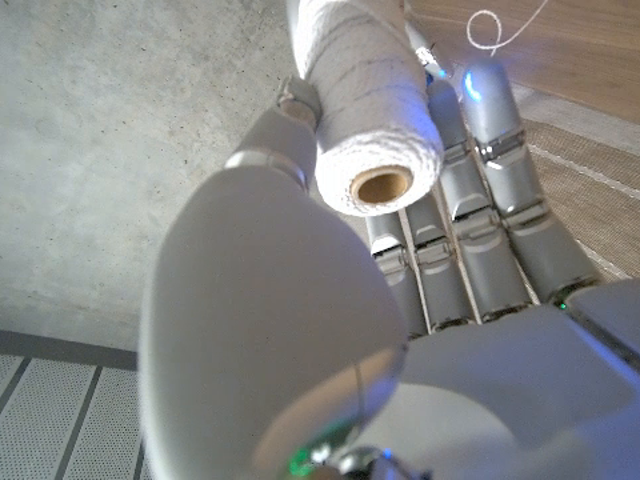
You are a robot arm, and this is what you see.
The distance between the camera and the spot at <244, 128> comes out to 37 in.
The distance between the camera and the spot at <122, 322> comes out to 46 in.
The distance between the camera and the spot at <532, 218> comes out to 4 in.
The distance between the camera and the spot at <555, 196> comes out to 20 in.
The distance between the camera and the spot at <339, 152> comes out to 4 in.
